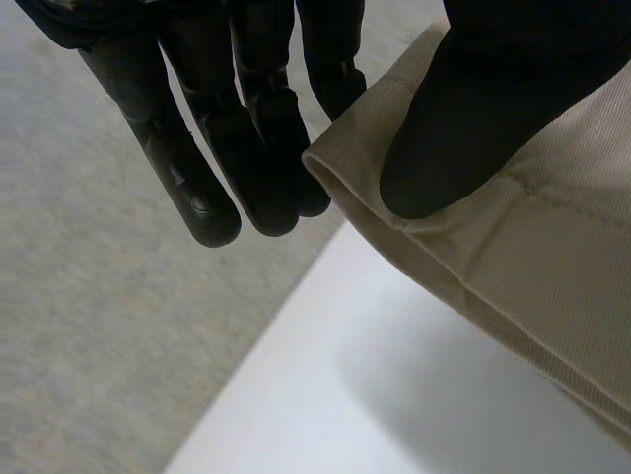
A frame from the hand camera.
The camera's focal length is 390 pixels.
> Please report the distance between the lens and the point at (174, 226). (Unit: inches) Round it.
19 in
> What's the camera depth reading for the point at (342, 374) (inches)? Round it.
14 in
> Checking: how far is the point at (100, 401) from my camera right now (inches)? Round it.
18 in
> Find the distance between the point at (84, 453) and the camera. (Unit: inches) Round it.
18 in
